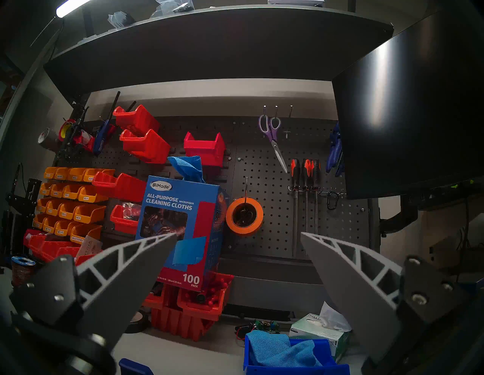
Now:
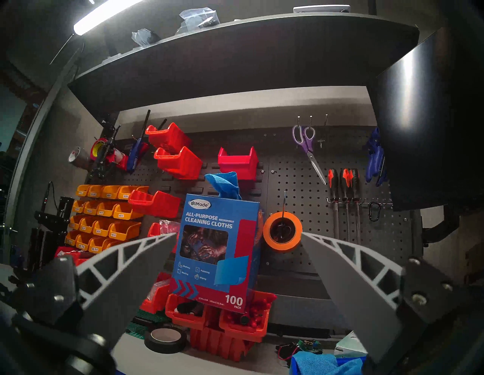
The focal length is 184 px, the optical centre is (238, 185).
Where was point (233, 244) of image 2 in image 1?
[192, 225]
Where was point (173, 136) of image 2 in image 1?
[140, 118]
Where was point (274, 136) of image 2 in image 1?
[243, 124]
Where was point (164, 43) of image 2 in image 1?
[138, 26]
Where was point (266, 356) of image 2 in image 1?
[225, 336]
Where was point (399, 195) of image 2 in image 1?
[352, 184]
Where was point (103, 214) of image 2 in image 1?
[68, 196]
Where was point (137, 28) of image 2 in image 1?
[114, 10]
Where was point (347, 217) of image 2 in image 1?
[306, 205]
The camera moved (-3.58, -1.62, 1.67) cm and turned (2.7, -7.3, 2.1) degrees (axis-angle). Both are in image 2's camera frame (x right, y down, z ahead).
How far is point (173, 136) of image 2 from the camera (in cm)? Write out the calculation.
In image 1: (140, 118)
Lens distortion: too large to triangulate
Depth by eye ≈ 64.4 cm
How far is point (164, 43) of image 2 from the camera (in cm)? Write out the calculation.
In image 1: (138, 26)
Lens distortion: too large to triangulate
Depth by eye ≈ 55.6 cm
